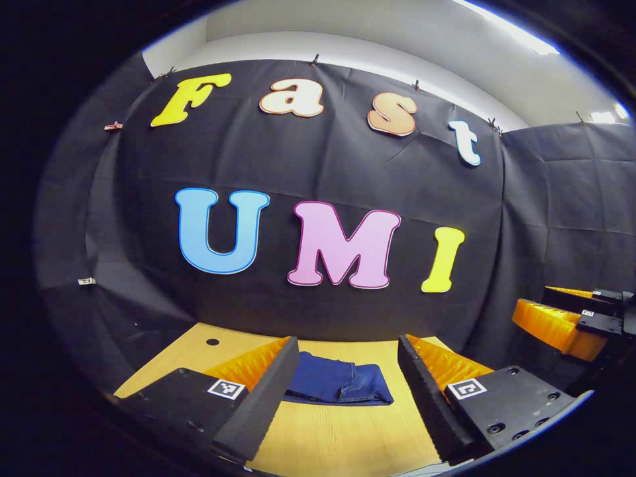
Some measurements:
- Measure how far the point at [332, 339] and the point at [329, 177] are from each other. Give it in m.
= 0.683
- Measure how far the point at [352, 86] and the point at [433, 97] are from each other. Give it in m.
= 0.434
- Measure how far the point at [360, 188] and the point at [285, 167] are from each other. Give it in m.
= 0.259
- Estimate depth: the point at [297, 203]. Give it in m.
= 0.659
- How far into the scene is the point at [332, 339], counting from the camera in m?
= 0.748
